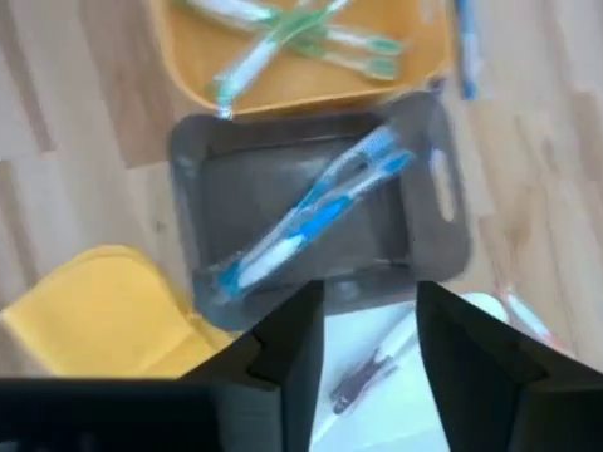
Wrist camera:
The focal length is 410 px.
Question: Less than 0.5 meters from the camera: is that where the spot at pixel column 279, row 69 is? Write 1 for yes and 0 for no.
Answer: 1

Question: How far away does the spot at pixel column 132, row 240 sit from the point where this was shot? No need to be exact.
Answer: Looks like 0.33 meters.

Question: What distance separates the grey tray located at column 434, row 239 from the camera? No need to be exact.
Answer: Somewhere near 0.33 meters.

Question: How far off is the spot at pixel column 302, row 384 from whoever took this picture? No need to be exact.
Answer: I'd estimate 0.07 meters.

